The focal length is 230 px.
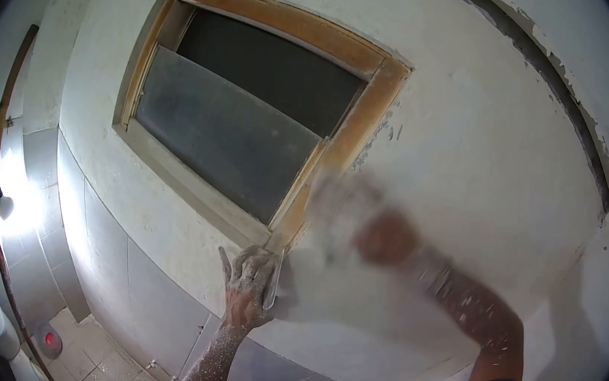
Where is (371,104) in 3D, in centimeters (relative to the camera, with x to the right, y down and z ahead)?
(8.7, -11.1, 27.4)

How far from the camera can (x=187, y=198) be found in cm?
39.4

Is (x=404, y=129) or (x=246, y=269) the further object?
(x=246, y=269)

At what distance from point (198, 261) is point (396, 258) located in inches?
14.21

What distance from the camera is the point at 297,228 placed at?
35.5cm

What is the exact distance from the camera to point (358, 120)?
0.935 ft

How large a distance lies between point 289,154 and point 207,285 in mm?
325

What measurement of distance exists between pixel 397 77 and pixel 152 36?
0.475 meters

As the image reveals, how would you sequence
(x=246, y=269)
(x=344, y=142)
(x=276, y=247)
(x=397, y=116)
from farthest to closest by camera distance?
(x=276, y=247), (x=246, y=269), (x=344, y=142), (x=397, y=116)

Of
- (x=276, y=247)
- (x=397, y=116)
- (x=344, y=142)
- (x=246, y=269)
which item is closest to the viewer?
(x=397, y=116)

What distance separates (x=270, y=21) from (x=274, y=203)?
28.4cm

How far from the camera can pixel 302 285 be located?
0.355 metres

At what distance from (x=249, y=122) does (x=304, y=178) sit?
0.391 feet

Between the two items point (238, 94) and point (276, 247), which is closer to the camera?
point (238, 94)

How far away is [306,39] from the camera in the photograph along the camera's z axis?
26.7cm

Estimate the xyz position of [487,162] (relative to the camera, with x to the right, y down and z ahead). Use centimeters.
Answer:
(24.4, -3.7, 23.3)

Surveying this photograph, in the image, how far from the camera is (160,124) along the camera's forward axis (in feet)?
1.217

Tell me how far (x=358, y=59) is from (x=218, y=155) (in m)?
0.259

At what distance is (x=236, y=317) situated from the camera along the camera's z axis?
1.017ft

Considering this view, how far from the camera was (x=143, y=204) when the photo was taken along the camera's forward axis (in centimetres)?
40.6

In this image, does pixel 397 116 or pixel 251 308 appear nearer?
pixel 397 116

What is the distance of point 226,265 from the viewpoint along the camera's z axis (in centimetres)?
35.4

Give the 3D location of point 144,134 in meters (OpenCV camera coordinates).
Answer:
(-0.340, -0.118, 0.391)
